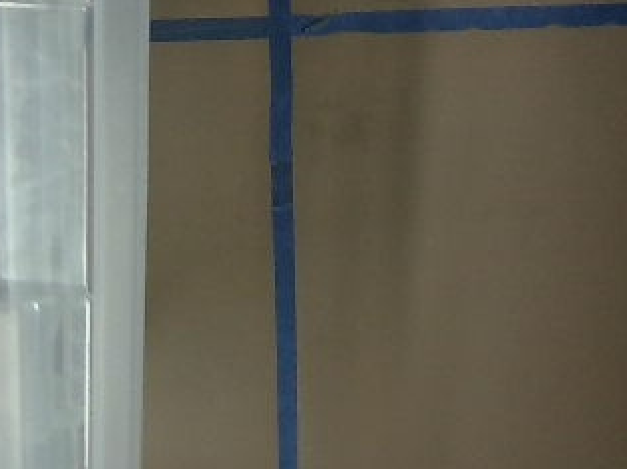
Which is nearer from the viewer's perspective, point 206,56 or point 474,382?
point 206,56

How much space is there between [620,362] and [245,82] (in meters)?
0.230

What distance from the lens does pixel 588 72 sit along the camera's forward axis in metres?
0.424

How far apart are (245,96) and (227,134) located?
2.0 centimetres

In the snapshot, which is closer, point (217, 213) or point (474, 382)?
point (217, 213)

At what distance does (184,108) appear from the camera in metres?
0.417

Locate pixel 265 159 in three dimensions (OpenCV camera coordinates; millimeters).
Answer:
(-22, -35, 427)

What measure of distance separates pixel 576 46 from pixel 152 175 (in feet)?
0.662

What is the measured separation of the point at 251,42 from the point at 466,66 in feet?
0.321

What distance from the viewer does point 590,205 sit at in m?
0.443

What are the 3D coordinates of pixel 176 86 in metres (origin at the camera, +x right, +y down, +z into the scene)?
(-0.063, -0.068, 0.414)

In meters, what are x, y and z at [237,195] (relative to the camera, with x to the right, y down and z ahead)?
(-0.036, -0.018, 0.432)

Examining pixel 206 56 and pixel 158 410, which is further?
pixel 158 410

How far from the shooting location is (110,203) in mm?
255

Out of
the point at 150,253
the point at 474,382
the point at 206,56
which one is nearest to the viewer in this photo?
the point at 206,56

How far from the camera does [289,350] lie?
0.458 meters

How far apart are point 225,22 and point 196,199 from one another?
0.084 meters

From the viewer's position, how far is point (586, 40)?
0.419 m

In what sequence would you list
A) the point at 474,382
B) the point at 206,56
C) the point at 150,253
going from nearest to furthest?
1. the point at 206,56
2. the point at 150,253
3. the point at 474,382

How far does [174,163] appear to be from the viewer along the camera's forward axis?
0.425 m

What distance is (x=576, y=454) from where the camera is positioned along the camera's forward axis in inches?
19.05

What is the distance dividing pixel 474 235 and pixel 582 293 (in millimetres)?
61

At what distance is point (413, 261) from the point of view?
17.60 inches
